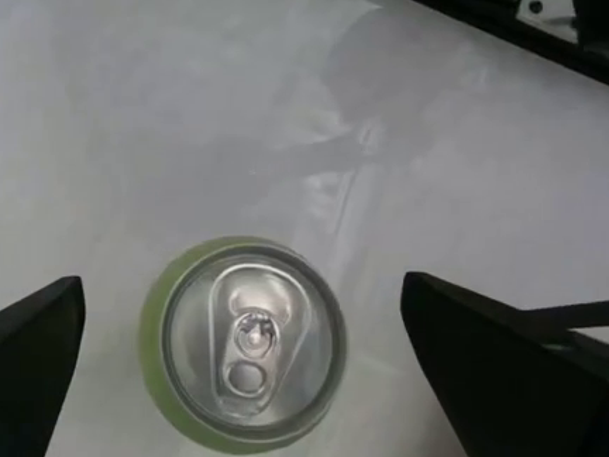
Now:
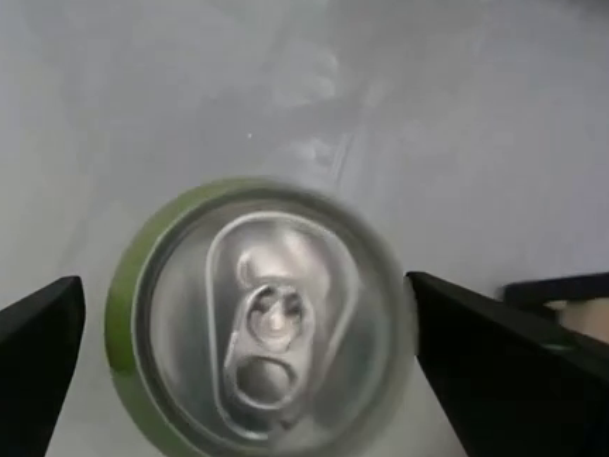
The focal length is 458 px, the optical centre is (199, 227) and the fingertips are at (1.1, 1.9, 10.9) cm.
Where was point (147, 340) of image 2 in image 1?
[169, 349]
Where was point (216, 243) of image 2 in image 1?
[216, 283]
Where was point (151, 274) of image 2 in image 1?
[172, 303]
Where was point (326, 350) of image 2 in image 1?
[288, 360]
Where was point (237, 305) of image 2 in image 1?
[229, 326]
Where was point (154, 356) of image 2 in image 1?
[173, 360]
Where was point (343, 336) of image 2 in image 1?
[299, 351]
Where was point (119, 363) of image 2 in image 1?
[149, 365]
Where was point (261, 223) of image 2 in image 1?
[248, 271]
